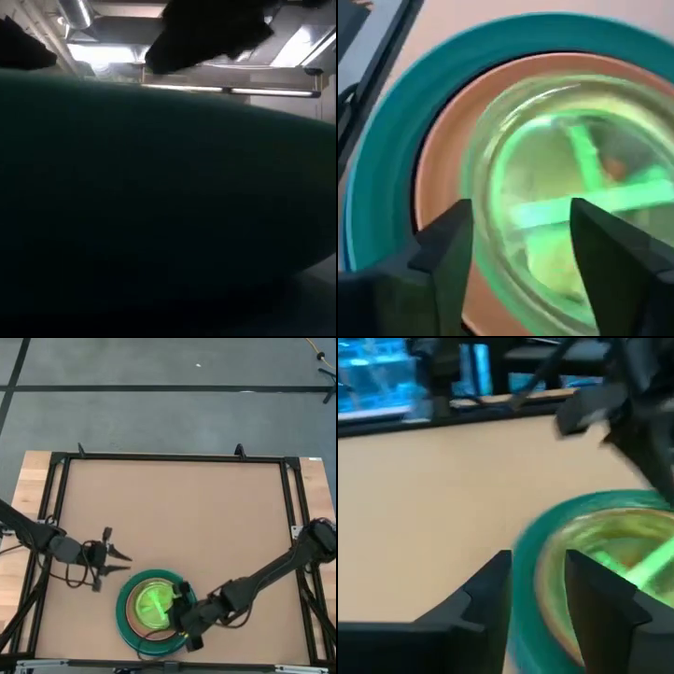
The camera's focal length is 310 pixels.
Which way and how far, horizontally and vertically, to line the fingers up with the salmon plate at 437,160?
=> 0.037m left, 0.010m up
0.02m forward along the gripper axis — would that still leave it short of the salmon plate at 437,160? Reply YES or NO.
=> YES
